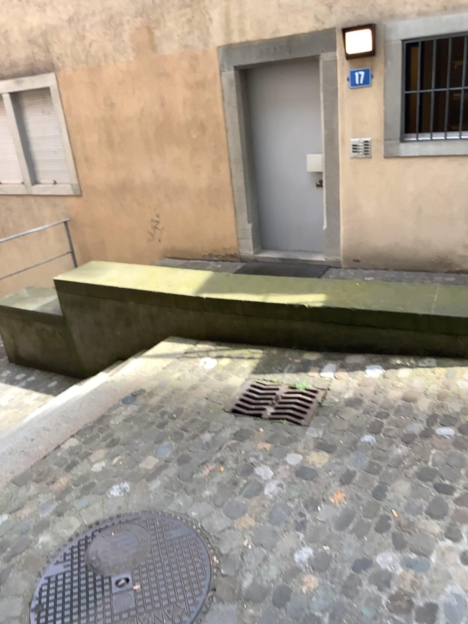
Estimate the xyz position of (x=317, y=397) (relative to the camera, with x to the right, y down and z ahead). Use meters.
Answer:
(0.49, 0.54, 3.05)

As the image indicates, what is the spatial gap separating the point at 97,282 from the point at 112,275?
15 cm

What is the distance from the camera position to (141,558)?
209cm

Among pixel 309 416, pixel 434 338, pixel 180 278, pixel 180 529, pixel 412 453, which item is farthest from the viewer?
pixel 180 278

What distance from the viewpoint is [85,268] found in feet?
15.1

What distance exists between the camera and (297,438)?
2.70 metres

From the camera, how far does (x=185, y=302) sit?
3.88 m

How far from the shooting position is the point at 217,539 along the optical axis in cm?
213

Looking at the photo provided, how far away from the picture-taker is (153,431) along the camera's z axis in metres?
2.89

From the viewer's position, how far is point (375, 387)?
3027 millimetres

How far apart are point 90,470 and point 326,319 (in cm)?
172

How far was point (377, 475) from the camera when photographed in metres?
2.36

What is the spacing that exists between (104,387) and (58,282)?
151 centimetres

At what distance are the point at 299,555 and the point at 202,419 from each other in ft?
3.61

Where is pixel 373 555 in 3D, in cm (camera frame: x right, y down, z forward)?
(53, 94, 196)

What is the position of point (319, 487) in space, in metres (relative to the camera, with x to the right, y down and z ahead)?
(0.39, 0.82, 2.34)

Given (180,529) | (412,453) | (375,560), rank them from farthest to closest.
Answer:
(412,453) > (180,529) > (375,560)

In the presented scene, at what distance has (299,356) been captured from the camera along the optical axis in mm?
3516

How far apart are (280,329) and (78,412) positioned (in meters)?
1.42

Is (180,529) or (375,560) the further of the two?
(180,529)

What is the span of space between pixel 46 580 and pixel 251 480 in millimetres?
943

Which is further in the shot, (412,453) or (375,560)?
(412,453)

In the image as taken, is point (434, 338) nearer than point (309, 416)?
No
